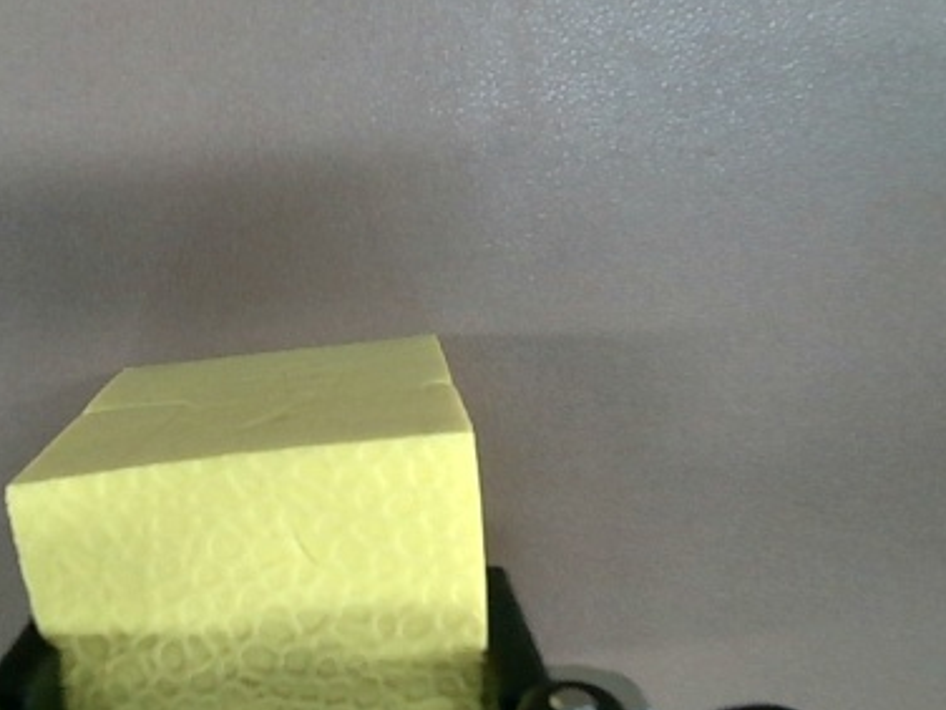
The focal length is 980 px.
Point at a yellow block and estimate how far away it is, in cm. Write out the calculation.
Position in the image: (250, 529)
Edge pixels: (47, 635), (485, 589)
Span in pixels = sqrt((485 - 47)**2 + (635 - 589)**2) = 440 px
True span ~ 5.9 cm
Depth = focal length * true span / span in pixels = 980 * 5.9 / 440 = 13.1 cm
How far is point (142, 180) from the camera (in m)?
0.178
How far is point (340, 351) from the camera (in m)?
0.177
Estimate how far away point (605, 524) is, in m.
0.185
